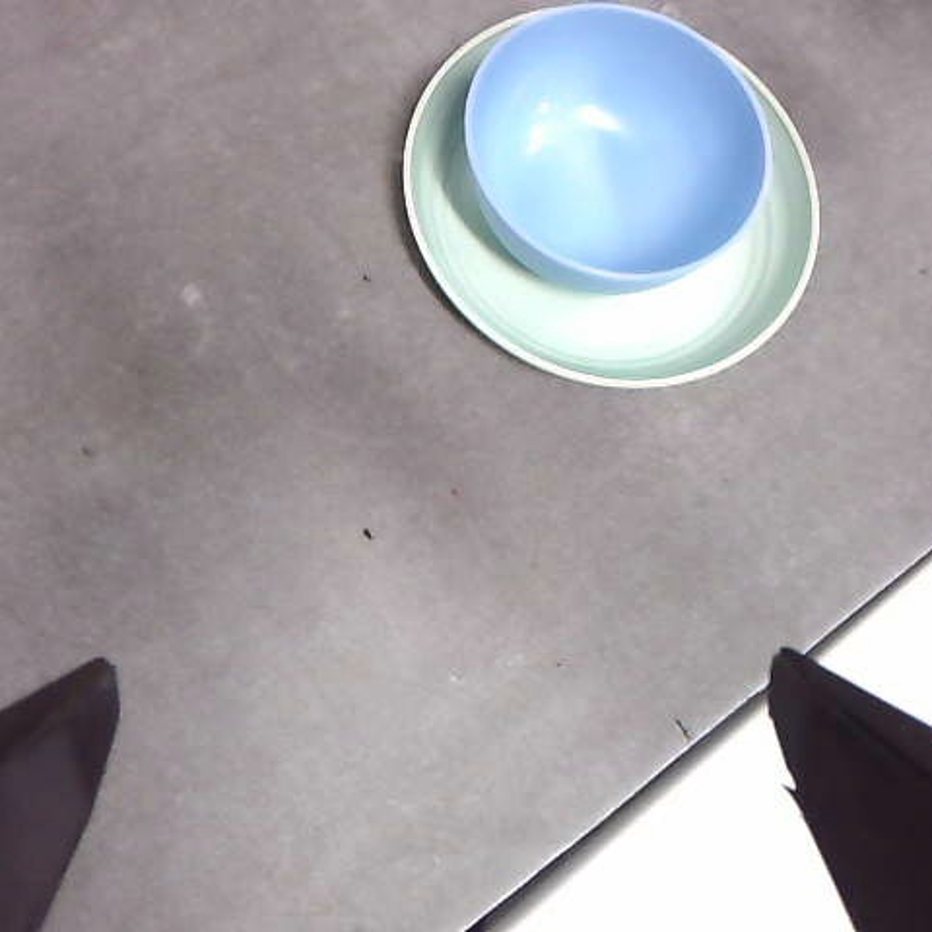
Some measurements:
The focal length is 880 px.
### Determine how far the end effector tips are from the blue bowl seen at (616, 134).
15.1 in

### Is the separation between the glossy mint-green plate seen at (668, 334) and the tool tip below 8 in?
no

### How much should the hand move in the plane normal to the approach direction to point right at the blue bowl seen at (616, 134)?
right 3.3 in, up 2.8 in

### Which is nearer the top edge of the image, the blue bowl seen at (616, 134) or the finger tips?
the blue bowl seen at (616, 134)

